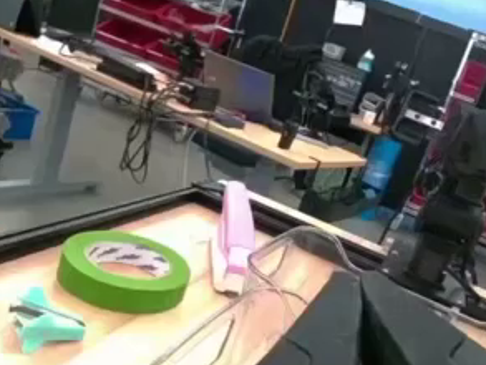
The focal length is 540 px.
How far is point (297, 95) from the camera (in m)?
2.318
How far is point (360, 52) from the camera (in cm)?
498.3
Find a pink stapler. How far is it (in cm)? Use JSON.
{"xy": [236, 234], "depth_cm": 60.2}
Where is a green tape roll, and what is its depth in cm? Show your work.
Position in the image: (126, 294)
Opposite edges: (62, 257), (186, 288)
Size in pixels = √((186 - 62)² + (288 - 257)²) = 128 px
Real size ≈ 11.2 cm
Depth = focal length · real size / size in pixels = 540 · 11.2 / 128 = 47.2 cm
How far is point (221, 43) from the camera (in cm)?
509.0
